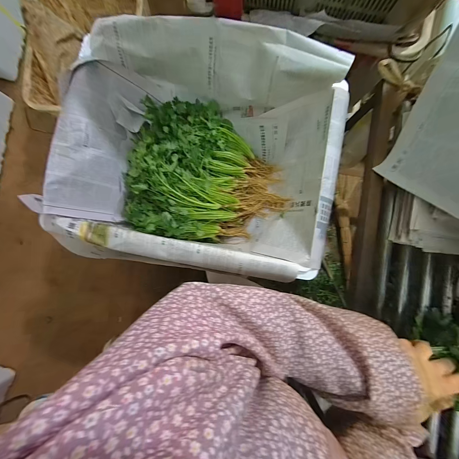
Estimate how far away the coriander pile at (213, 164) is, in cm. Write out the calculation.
Edges: (124, 201), (289, 201)
Physical span ≈ 40.6 cm
Span in pixels = 289 − 124 = 165 px
Focal length ≈ 220 px
Distance from the camera = focal length × physical span ÷ span in pixels = 220 × 40.6 ÷ 165 = 54.1 cm
